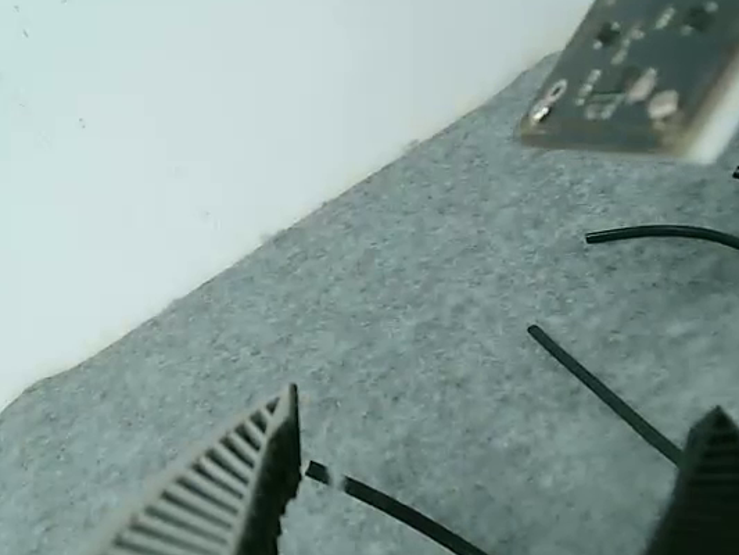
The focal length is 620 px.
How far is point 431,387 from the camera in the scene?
0.818 ft

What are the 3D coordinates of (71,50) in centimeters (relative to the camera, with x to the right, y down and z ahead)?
(-16.4, -12.5, 34.7)

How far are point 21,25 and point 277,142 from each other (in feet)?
0.509

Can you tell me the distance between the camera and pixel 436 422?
23.7 cm

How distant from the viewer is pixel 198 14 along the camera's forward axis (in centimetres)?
36.3

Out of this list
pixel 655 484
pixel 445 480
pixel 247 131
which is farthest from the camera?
pixel 247 131

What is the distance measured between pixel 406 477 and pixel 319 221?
0.622ft

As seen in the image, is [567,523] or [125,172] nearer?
[567,523]

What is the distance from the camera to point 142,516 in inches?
3.41

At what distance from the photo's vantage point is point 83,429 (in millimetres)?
325

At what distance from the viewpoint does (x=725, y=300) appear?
0.221 meters

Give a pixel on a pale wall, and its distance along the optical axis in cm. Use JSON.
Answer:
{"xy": [201, 128], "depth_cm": 39.3}

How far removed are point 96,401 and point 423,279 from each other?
7.47 inches

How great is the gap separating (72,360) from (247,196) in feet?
0.534

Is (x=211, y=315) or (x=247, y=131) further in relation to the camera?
(x=247, y=131)

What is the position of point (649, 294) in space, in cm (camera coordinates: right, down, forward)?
(10.5, 0.7, 23.7)

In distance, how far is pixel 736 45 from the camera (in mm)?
73

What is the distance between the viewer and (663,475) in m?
0.189
